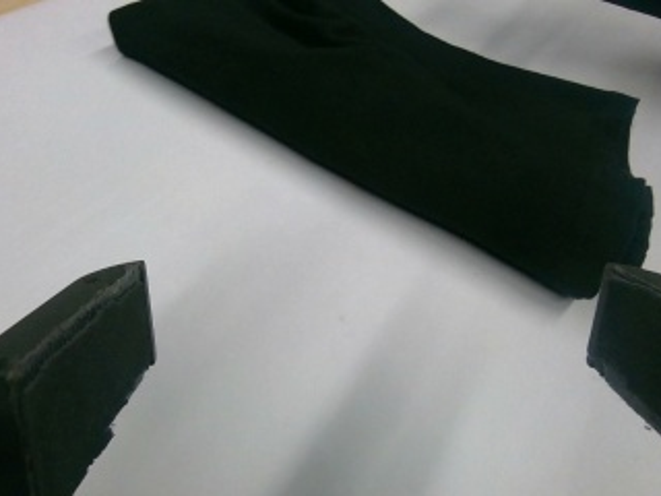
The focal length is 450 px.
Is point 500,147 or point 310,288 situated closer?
point 310,288

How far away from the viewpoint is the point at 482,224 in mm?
231

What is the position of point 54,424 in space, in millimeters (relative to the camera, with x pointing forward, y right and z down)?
(60, -37, 24)

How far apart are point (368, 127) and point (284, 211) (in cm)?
7.7

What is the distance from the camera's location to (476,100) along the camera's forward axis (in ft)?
1.016

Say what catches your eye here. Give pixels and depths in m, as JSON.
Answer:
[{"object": "cloth", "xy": [430, 133], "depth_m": 0.264}]

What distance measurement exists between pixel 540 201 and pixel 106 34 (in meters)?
0.313

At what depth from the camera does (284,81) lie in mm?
277

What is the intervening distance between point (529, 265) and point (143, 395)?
0.597 feet

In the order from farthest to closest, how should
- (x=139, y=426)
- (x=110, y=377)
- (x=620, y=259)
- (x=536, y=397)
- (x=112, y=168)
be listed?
1. (x=112, y=168)
2. (x=620, y=259)
3. (x=536, y=397)
4. (x=139, y=426)
5. (x=110, y=377)

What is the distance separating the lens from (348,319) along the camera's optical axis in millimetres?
199

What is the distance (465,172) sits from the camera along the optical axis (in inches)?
9.63

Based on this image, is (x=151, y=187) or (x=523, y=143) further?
(x=523, y=143)

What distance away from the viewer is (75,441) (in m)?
0.065

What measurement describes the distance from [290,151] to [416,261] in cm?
9.9

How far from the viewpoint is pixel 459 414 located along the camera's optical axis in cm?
17.8

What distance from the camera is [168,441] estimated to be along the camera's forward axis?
0.525 ft

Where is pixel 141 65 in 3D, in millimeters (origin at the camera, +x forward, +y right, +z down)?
(300, -127, -123)
